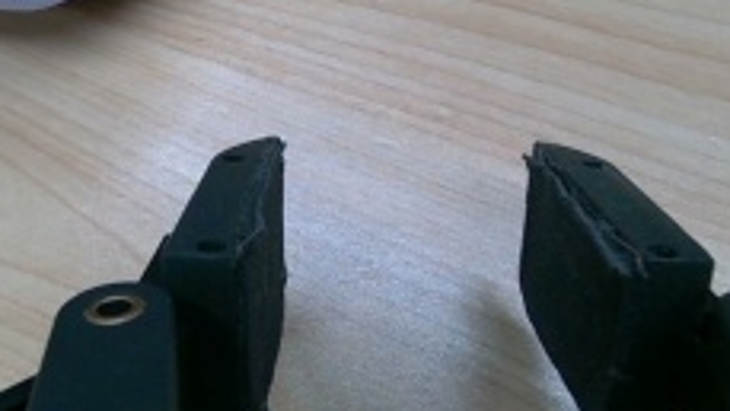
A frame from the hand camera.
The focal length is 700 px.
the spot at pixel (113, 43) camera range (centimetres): 14.5
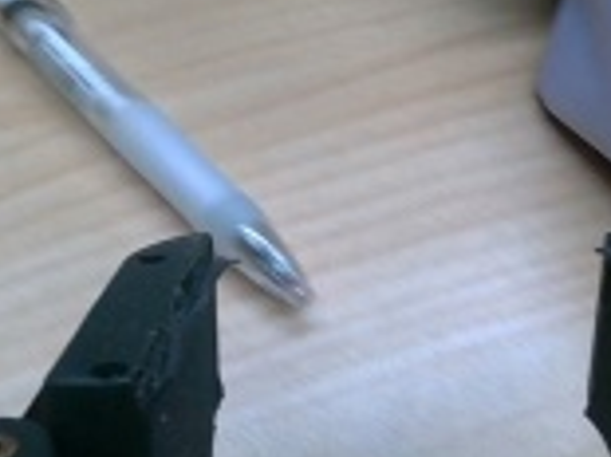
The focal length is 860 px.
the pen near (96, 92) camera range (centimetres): 17.4
